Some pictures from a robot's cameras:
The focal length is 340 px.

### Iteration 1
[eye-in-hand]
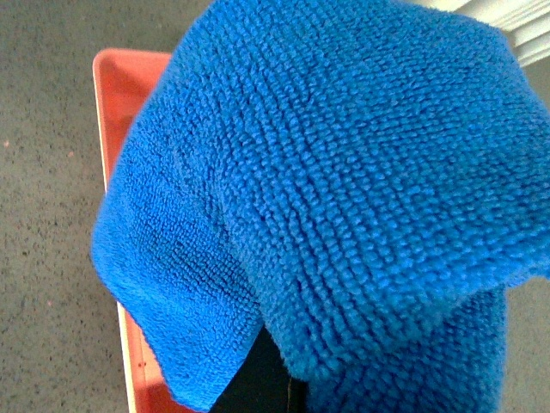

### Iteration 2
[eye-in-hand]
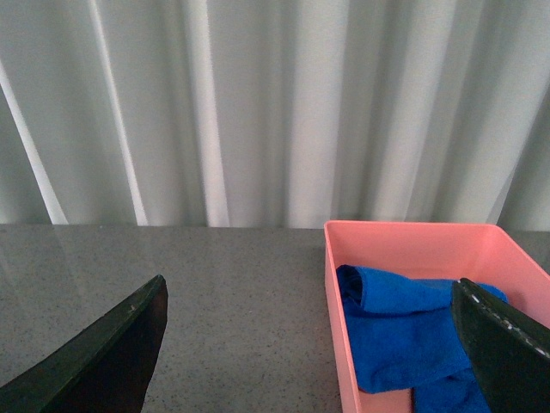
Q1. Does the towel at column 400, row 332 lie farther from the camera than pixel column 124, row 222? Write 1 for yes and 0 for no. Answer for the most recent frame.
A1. 0

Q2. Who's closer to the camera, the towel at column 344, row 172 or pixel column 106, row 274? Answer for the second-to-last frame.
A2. The towel at column 344, row 172

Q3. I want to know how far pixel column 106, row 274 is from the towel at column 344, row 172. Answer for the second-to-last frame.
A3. 9.9 cm

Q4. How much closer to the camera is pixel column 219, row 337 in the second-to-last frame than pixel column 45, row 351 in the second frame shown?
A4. 32.1 cm

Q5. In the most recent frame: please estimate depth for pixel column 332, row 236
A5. 51.0 cm

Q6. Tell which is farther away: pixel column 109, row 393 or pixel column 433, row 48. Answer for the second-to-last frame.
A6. Pixel column 109, row 393

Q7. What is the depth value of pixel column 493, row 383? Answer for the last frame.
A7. 8.2 cm

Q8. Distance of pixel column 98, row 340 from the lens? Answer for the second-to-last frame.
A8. 30.4 cm

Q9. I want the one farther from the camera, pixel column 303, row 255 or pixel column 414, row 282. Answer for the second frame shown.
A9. Pixel column 303, row 255

